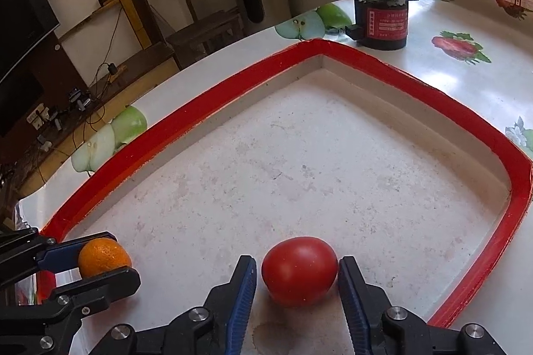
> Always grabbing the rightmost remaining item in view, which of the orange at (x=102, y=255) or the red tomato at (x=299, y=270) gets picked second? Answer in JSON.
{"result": "the orange"}
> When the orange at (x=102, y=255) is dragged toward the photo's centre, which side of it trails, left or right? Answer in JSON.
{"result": "left"}
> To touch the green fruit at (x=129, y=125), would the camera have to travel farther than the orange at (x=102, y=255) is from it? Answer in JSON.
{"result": "yes"}
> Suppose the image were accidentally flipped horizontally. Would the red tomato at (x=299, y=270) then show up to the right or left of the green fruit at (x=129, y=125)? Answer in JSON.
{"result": "left"}
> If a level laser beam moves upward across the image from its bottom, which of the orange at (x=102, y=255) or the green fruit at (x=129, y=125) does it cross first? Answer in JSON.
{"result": "the orange"}
